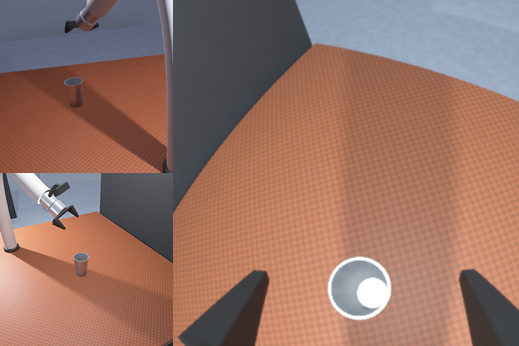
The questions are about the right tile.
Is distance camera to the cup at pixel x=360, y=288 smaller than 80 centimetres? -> yep
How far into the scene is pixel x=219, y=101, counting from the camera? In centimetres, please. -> around 59.5 centimetres
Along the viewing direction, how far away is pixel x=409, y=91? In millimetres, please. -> around 550 millimetres
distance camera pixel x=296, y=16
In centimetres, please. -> around 65.8 centimetres
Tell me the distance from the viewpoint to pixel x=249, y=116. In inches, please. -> around 25.0 inches
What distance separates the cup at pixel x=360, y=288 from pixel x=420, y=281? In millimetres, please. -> around 91 millimetres
